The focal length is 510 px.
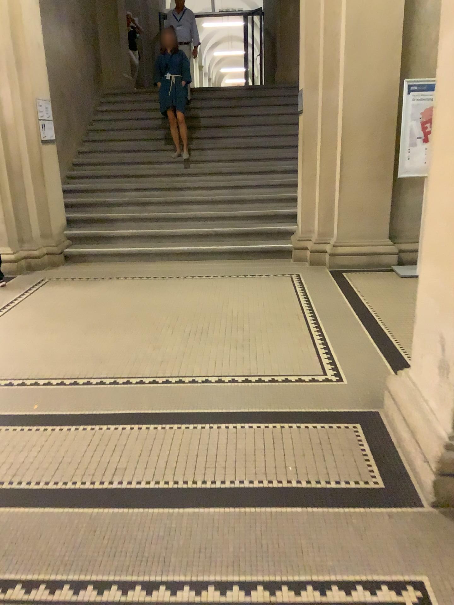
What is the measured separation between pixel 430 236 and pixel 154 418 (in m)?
1.59

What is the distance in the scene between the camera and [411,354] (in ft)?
7.84

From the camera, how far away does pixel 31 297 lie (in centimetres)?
470

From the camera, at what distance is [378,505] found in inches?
76.5

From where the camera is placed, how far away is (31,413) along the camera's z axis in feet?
8.83

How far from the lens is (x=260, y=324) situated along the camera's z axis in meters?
3.87

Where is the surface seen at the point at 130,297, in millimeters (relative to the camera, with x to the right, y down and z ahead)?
(-874, 18, 4605)

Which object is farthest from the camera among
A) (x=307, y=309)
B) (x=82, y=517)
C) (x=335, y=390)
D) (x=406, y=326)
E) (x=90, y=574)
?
(x=307, y=309)

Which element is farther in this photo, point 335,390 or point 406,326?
point 406,326

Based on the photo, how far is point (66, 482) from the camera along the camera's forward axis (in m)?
2.14

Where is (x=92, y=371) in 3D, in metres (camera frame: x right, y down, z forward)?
(-0.84, 0.47, 3.19)

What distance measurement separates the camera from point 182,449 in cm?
234

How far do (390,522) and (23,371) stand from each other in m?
2.36

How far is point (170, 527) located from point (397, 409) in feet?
3.90

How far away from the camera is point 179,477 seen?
2.15 metres

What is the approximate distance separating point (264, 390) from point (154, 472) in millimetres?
891

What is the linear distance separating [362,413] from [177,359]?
1.27 meters

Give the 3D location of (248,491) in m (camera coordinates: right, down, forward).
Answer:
(0.09, 0.79, 2.05)

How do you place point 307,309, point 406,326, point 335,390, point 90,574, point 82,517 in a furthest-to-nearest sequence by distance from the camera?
point 307,309 → point 406,326 → point 335,390 → point 82,517 → point 90,574

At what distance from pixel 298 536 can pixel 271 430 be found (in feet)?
2.25

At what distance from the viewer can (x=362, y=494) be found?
2.01 m

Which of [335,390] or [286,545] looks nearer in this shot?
[286,545]
